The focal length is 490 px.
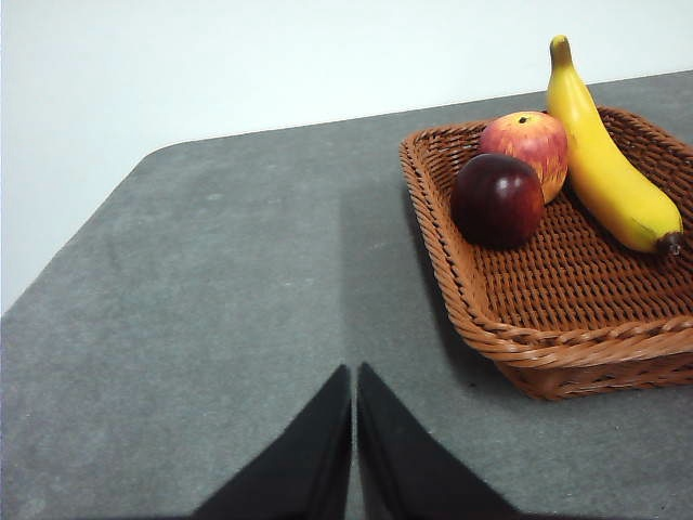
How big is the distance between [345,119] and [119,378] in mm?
511

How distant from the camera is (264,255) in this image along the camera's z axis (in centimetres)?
42.1

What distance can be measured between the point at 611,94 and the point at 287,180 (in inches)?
17.47

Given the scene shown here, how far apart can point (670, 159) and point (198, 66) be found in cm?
56.6

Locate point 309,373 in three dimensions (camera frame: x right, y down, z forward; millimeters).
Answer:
(-27, 68, 296)

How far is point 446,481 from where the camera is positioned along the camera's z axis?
0.240ft

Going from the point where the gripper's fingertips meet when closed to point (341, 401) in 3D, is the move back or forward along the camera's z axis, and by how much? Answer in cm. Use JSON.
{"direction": "back", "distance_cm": 2.3}

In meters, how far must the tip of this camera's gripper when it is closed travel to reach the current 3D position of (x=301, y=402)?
0.165

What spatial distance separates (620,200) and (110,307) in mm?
378

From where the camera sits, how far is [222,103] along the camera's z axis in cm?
68.9

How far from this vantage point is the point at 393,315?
331 mm

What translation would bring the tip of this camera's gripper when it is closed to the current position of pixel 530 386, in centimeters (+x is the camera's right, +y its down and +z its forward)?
(8.6, 3.3, 12.3)

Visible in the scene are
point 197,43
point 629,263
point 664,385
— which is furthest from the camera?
point 197,43

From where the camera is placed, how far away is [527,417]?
24.9cm

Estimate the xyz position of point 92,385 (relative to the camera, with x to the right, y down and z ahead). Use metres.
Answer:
(-0.165, 0.079, 0.312)

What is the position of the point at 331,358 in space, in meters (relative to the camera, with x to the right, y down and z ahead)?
(-0.014, 0.060, 0.304)

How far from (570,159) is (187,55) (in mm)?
511

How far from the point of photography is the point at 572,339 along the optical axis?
20.5 centimetres

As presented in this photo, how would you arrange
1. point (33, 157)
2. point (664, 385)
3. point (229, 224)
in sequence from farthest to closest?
point (33, 157) → point (229, 224) → point (664, 385)

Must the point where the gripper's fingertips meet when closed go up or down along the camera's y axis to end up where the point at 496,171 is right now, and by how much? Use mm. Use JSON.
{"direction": "up", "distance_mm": 90}

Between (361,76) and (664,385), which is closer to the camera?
(664,385)

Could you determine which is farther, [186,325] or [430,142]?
[430,142]

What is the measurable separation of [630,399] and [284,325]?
0.209 meters

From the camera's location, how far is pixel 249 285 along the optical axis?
15.15 inches

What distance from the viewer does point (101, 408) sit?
29.3 centimetres

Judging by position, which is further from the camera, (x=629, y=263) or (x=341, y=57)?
(x=341, y=57)

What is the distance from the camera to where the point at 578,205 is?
39.4 centimetres
